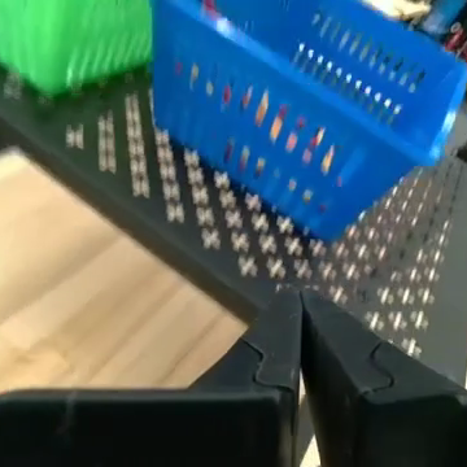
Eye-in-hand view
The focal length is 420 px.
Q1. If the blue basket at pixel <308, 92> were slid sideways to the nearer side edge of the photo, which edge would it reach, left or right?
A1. right

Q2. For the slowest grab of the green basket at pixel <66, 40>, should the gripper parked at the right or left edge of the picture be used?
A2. right

